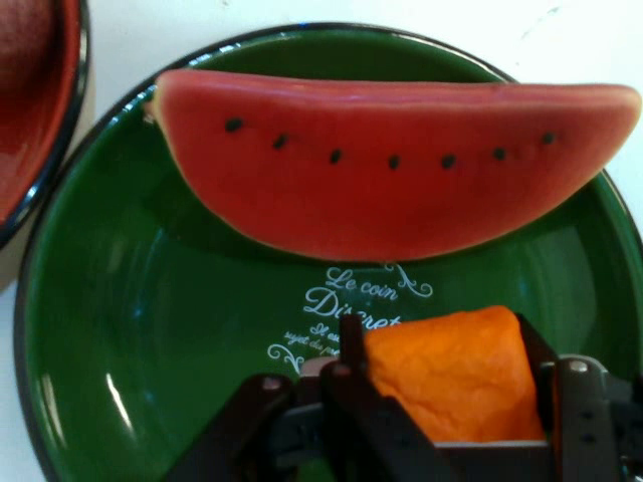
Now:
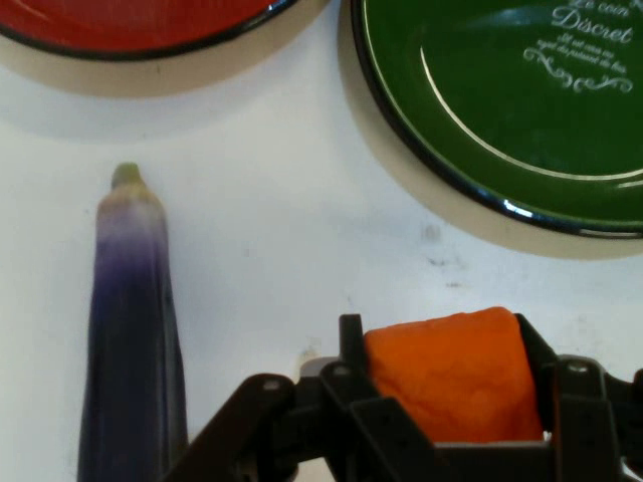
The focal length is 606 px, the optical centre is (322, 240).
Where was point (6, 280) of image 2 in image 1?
out of view
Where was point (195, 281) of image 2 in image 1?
out of view
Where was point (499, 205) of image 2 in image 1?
out of view
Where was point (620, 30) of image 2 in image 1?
[385, 320]
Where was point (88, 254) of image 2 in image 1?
out of view
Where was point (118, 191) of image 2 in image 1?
out of view
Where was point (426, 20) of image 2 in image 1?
[141, 307]
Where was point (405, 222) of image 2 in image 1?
out of view
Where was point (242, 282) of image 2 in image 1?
out of view
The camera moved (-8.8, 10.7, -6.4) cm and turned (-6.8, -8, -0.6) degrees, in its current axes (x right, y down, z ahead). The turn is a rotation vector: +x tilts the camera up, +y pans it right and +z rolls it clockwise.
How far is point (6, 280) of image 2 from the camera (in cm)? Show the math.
Match in image 1: out of view, so can't triangulate
Estimated depth ≈ 29.7 cm
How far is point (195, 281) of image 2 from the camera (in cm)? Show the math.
Match in image 1: out of view, so can't triangulate
Estimated depth ≈ 29.1 cm
